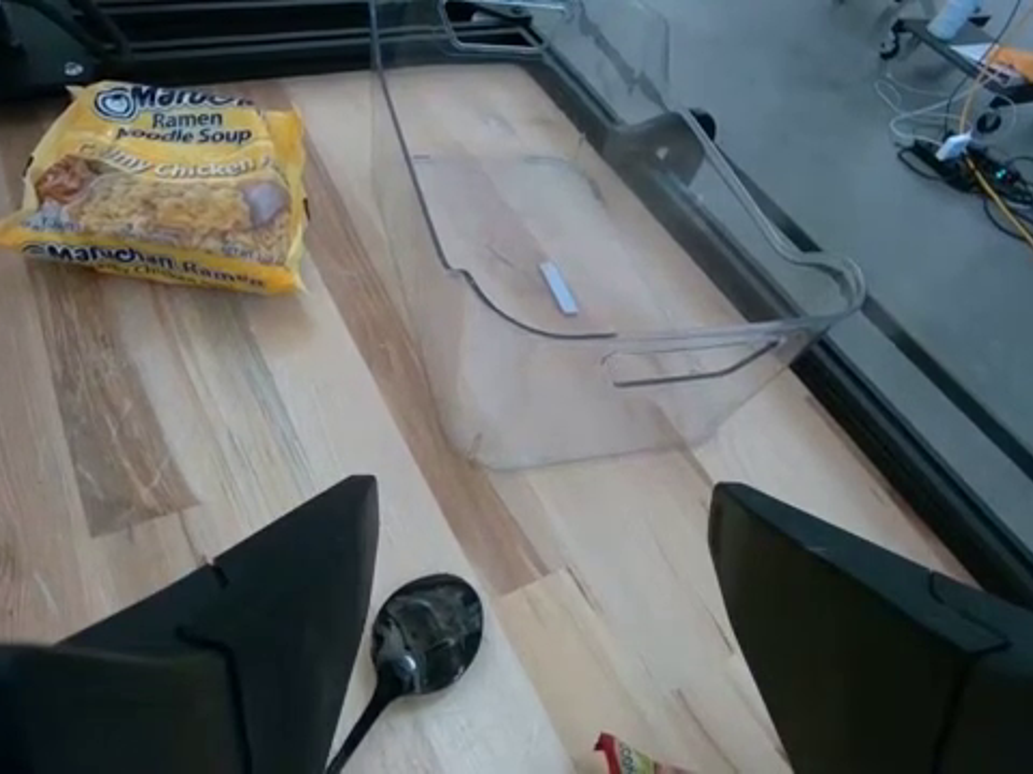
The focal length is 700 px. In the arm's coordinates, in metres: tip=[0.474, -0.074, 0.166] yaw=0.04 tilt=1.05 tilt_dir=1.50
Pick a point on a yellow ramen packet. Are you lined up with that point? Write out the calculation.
Yellow ramen packet: pixel (164, 192)
Spot straight below the gripper: (420, 755)
Gap right in the picture ≈ -0.137 m
Gap up in the picture ≈ 0.220 m
Picture right, in the arm's axes = (cos(yaw), sin(yaw)) = (cos(0.04), sin(0.04)) = (0.999, 0.040)
Picture up, in the arm's axes = (-sin(yaw), cos(yaw)) = (-0.040, 0.999)
Move = gap right × picture right + gap up × picture up = -0.137 × (0.999, 0.040) + 0.220 × (-0.040, 0.999) = (-0.146, 0.214) m
Goal = tip + move = (0.474, -0.074) + (-0.146, 0.214) = (0.328, 0.140) m
Distance to move = √((-0.146)² + 0.214²) = 0.259 m
Lined up (within 0.02 m)? 0.259 ≥ 0.02, so no
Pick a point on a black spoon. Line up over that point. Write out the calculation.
Black spoon: pixel (427, 626)
Spot straight below the gripper: (420, 755)
Gap right in the picture ≈ 0.000 m
Gap up in the picture ≈ 0.042 m
Picture right, in the arm's axes = (cos(yaw), sin(yaw)) = (cos(0.04), sin(0.04)) = (0.999, 0.040)
Picture up, in the arm's axes = (-sin(yaw), cos(yaw)) = (-0.040, 0.999)
Move = gap right × picture right + gap up × picture up = 0.000 × (0.999, 0.040) + 0.042 × (-0.040, 0.999) = (-0.002, 0.042) m
Goal = tip + move = (0.474, -0.074) + (-0.002, 0.042) = (0.472, -0.032) m
Distance to move = √((-0.002)² + 0.042²) = 0.042 m
Already lined up (within 0.02 m)? 0.042 ≥ 0.02, so no
